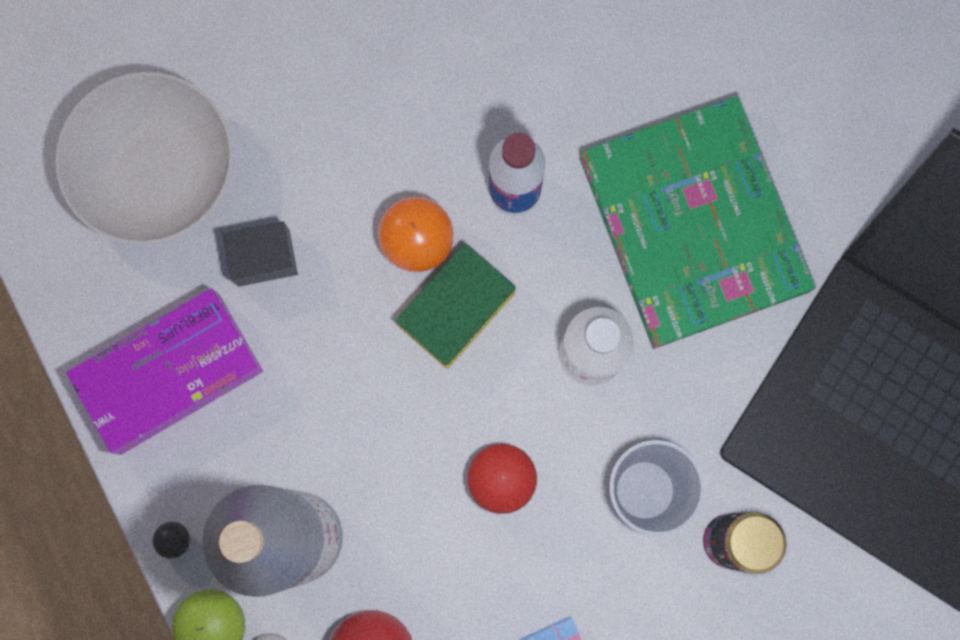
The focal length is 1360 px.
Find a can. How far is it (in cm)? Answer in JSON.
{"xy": [745, 542], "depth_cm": 117.2}
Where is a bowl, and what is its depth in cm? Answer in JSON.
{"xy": [144, 158], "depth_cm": 135.8}
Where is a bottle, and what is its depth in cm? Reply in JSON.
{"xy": [516, 175], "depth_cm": 122.6}
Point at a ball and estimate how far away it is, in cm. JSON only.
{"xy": [171, 540], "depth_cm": 127.1}
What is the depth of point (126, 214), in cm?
134.3
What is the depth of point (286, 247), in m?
1.304
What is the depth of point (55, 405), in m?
2.097
